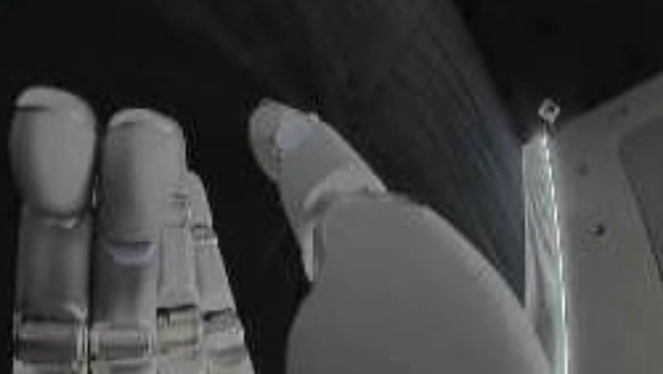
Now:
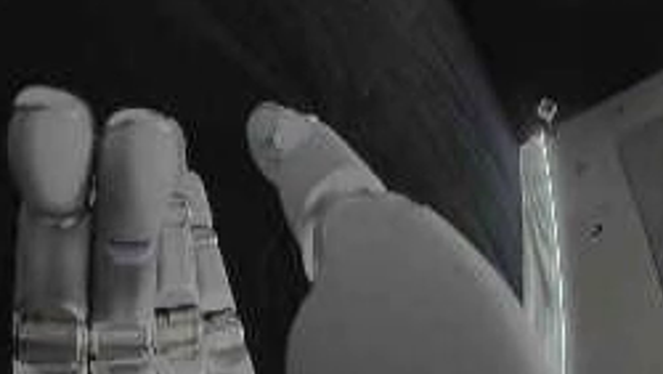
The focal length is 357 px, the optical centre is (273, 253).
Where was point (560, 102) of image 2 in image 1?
[562, 103]
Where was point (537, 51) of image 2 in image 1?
[538, 52]
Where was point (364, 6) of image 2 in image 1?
[366, 6]
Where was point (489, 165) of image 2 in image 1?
[490, 165]
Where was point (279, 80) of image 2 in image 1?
[281, 80]
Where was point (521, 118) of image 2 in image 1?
[523, 118]
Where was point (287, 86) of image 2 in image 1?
[289, 85]
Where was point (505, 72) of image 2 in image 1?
[506, 73]
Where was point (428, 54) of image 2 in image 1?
[429, 54]
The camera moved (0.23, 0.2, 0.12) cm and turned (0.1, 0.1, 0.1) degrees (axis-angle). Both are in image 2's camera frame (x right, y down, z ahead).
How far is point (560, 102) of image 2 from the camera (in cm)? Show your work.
In image 1: (562, 103)
Lens distortion: too large to triangulate
Estimated depth ≈ 232.1 cm
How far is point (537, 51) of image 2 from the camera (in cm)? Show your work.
In image 1: (538, 52)
Lens distortion: too large to triangulate
Estimated depth ≈ 220.3 cm
